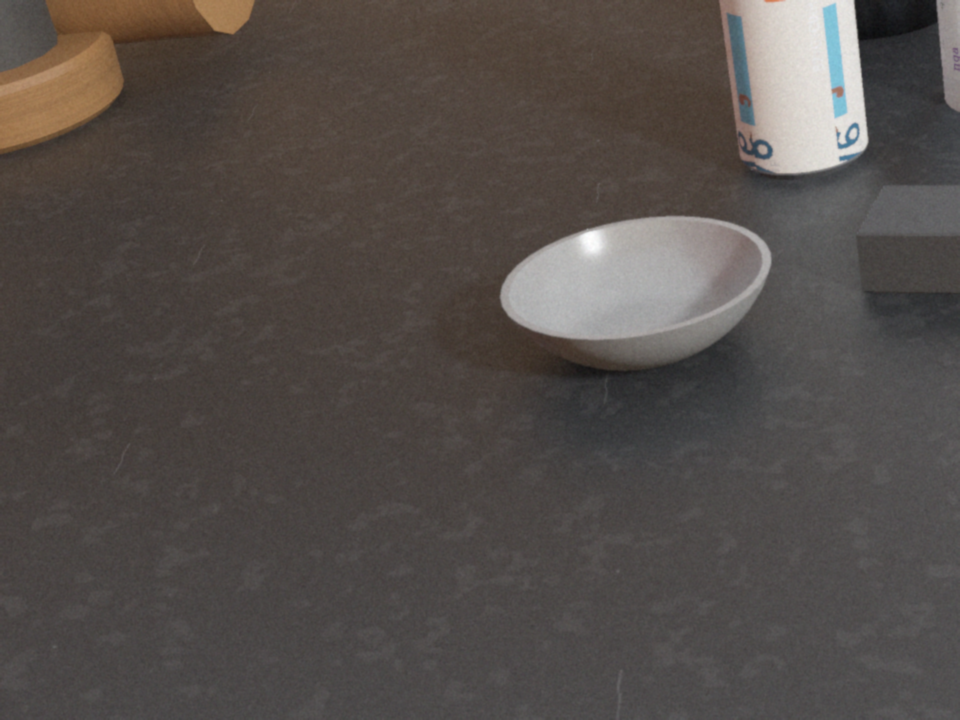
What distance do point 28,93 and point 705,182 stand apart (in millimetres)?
382

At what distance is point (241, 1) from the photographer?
1.113 meters

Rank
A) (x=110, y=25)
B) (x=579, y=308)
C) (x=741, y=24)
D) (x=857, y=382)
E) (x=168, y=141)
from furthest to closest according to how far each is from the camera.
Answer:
(x=110, y=25)
(x=168, y=141)
(x=741, y=24)
(x=579, y=308)
(x=857, y=382)

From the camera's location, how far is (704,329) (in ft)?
2.256

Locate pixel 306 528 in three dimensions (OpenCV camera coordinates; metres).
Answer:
(-0.056, 0.055, 0.661)

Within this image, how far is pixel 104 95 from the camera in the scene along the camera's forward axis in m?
1.078

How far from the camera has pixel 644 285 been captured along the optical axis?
760mm

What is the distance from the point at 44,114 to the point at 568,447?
1.567ft

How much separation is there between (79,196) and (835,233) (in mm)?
382

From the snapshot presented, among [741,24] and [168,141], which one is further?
[168,141]

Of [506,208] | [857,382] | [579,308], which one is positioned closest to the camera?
[857,382]

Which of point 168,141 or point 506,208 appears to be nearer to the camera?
point 506,208

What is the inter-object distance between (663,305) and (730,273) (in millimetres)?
28

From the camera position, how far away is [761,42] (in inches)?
31.86

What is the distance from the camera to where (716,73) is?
96.5 cm

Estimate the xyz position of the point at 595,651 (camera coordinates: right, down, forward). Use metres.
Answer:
(0.033, 0.082, 0.572)

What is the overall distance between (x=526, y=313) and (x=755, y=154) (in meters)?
0.159

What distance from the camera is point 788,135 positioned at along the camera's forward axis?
32.46 inches

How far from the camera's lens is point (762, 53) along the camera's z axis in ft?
2.663

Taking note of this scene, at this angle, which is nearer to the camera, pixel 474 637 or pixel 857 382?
pixel 474 637

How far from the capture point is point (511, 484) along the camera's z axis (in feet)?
2.172

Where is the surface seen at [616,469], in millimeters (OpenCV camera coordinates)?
(44, 35, 658)

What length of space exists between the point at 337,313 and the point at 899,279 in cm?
22.0
